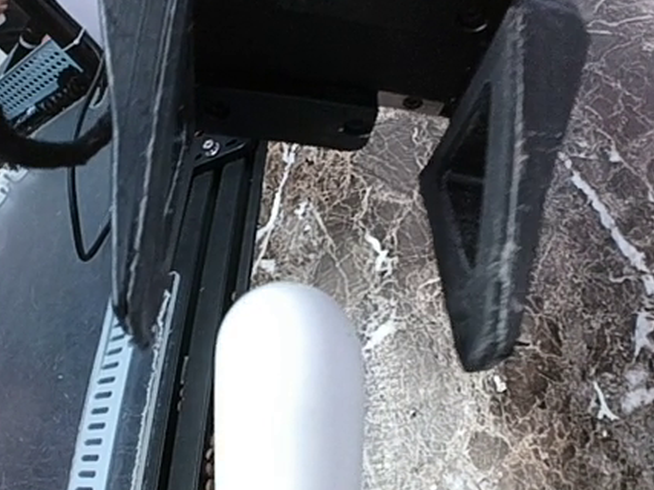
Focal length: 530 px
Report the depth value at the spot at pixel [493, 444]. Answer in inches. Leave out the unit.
7.7
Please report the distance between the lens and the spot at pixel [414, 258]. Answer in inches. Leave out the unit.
10.5
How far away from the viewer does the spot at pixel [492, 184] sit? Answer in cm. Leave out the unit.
9.6
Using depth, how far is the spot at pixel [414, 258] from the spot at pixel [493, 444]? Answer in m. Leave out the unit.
0.105
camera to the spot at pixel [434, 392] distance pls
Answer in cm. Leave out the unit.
22.1
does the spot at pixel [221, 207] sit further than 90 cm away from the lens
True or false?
false
